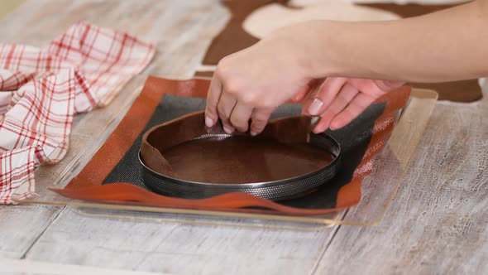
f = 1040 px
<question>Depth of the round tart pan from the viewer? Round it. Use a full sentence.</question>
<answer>The distance between the lens and the round tart pan is 102 cm.</answer>
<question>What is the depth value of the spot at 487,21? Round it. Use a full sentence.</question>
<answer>Relative to the camera, the spot at 487,21 sits at a depth of 90 cm.</answer>
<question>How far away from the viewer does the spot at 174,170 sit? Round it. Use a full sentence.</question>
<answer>In camera coordinates, the spot at 174,170 has a depth of 103 cm.</answer>
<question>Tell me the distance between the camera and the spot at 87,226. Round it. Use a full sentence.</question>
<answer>Looking through the camera, the spot at 87,226 is about 98 cm away.</answer>
